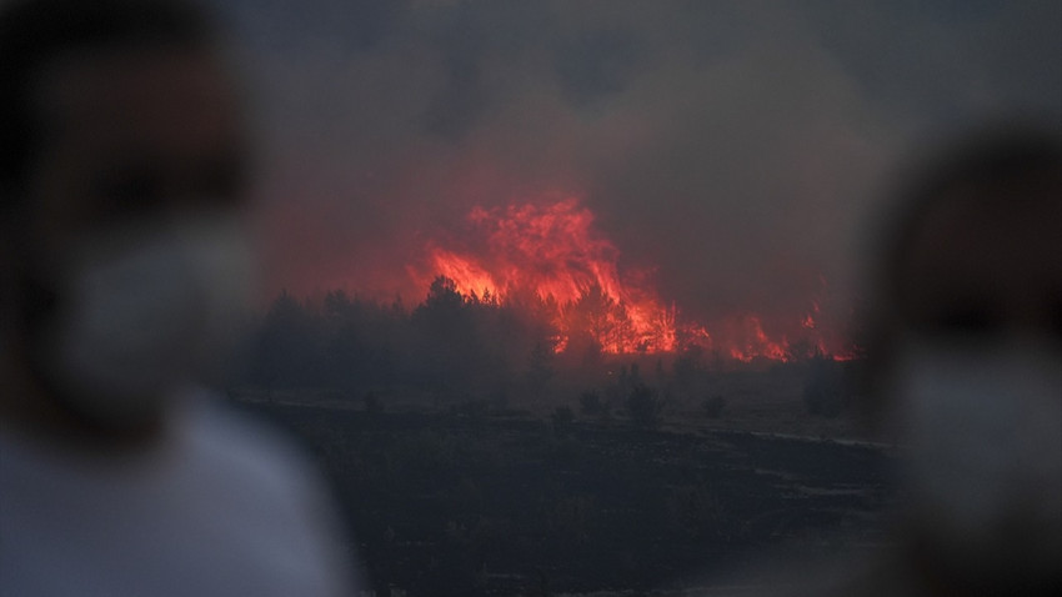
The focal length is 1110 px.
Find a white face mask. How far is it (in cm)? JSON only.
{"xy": [986, 450], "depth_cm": 65.1}
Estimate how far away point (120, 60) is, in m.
0.503
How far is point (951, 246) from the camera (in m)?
0.679
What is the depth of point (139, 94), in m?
0.504
